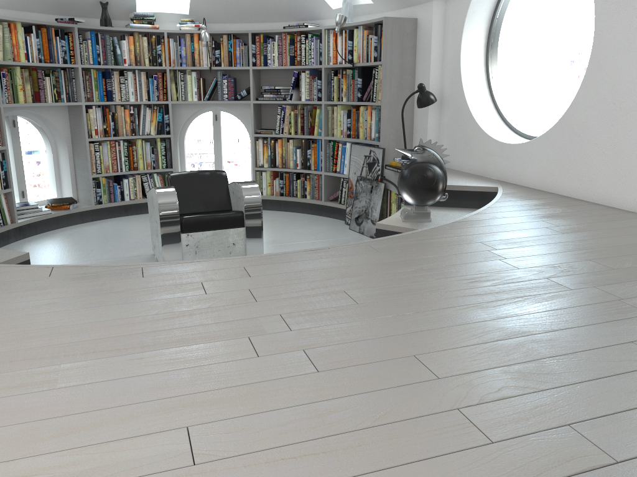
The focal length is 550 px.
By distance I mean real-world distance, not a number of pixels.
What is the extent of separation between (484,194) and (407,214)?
0.77 m

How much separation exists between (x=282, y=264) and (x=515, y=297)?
2.99 ft

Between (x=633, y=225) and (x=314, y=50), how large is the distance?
393cm

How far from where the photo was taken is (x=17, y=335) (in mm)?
1621

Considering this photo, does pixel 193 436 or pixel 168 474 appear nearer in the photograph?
pixel 168 474

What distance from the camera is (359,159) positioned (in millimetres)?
5625

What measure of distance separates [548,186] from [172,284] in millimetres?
2889

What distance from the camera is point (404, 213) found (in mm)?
3776

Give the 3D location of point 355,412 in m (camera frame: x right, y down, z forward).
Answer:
(0.08, 0.43, 1.23)

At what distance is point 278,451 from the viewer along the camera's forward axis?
3.61 ft

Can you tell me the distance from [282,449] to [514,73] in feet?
106

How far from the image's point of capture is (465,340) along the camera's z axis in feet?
5.21

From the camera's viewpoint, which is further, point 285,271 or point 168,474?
point 285,271

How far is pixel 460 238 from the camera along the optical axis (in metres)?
2.68

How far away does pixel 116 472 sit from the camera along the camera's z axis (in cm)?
104

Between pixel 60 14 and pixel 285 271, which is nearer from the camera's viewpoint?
pixel 285 271

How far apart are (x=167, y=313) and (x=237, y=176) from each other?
30331 mm

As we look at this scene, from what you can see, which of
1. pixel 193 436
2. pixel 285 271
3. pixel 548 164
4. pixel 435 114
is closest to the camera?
pixel 193 436

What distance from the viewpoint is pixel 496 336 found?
5.27 ft

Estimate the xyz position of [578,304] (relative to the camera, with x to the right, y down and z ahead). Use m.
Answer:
(0.87, 0.28, 1.85)

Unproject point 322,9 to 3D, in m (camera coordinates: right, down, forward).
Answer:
(0.04, -2.32, 5.99)

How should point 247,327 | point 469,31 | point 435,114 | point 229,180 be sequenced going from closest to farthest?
point 247,327
point 469,31
point 435,114
point 229,180

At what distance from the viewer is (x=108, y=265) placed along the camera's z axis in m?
2.27
